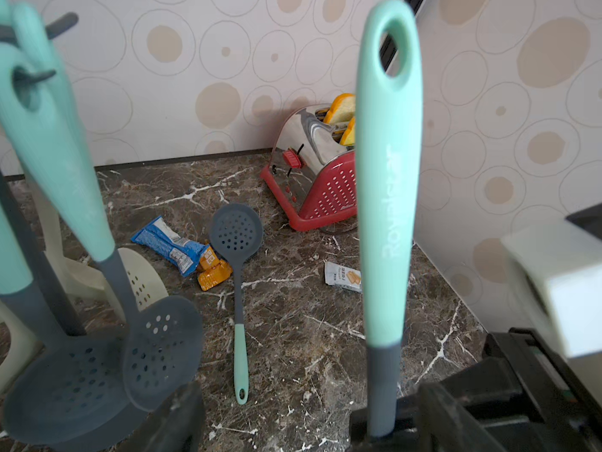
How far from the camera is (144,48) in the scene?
500mm

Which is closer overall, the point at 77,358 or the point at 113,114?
the point at 77,358

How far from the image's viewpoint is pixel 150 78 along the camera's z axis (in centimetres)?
54.0

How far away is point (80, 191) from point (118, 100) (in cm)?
51.6

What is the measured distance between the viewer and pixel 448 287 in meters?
0.698

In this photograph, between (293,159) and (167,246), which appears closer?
(167,246)

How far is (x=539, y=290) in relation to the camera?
8.1cm

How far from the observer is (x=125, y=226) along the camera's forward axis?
20.20 inches

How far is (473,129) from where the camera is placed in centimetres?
65.4

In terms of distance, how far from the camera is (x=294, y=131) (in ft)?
1.883

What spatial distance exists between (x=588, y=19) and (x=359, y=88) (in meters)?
0.676

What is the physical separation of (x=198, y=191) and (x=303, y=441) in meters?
0.470

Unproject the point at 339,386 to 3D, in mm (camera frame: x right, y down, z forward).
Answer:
(64, 250, 470)

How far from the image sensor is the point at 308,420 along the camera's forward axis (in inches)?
16.77

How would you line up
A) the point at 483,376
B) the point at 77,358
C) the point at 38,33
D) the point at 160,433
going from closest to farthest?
the point at 160,433, the point at 38,33, the point at 483,376, the point at 77,358

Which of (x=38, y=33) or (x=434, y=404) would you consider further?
(x=38, y=33)

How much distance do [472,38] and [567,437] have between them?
2.420 ft

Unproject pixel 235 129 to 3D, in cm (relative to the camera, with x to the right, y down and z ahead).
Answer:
(-16.1, -22.2, 72.2)

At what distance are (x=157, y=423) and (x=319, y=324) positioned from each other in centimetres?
47.3

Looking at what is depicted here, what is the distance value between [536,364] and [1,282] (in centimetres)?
25.0

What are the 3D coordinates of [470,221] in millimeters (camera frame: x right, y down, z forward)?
(422, -9, 704)

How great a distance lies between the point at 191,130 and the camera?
0.661 meters

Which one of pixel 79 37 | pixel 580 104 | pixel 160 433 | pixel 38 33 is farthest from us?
pixel 580 104
